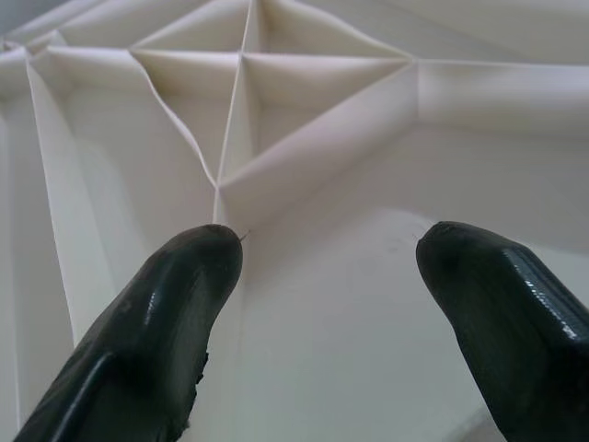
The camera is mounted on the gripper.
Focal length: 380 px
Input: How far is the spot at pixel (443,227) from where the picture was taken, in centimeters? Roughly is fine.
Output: 9 cm
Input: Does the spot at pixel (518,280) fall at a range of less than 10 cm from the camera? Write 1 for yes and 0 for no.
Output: 1
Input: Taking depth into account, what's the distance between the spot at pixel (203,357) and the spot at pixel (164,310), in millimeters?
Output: 25 mm
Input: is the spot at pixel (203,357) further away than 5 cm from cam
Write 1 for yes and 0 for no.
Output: 1
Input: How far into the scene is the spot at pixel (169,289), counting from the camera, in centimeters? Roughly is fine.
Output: 6 cm
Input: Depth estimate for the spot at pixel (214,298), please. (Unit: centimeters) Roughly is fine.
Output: 9 cm
